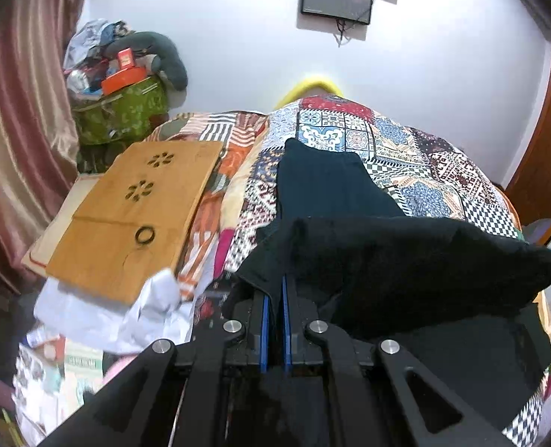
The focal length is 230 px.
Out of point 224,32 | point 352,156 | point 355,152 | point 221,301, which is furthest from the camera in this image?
point 224,32

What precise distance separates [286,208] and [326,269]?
27.1 centimetres

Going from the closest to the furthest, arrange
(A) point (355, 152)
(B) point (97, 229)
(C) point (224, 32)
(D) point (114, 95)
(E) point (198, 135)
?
(B) point (97, 229) < (A) point (355, 152) < (E) point (198, 135) < (D) point (114, 95) < (C) point (224, 32)

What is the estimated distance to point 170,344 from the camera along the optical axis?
6.2 cm

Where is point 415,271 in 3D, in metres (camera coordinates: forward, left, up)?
(0.139, -0.099, -0.034)

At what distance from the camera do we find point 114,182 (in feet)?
1.616

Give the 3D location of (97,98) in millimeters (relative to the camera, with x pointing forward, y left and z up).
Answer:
(822, 956, 672)

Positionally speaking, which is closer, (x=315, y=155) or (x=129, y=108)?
(x=315, y=155)

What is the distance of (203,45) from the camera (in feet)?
3.421

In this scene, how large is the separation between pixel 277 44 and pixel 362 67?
529mm

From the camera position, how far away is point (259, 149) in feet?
1.968

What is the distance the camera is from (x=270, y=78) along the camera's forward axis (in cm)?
121.9

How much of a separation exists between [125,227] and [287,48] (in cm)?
128.8

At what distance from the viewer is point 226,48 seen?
42.04 inches

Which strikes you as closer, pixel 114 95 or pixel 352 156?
pixel 352 156

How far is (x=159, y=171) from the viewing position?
528 millimetres

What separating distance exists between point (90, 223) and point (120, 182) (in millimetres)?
144

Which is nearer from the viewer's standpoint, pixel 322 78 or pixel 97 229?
pixel 97 229

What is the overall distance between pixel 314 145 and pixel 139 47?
1.205 m

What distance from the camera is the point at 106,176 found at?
50.8 centimetres

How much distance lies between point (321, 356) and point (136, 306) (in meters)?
0.301

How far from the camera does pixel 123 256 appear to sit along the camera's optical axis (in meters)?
0.356

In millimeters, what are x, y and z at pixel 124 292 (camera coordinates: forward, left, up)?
(313, 252, -115)
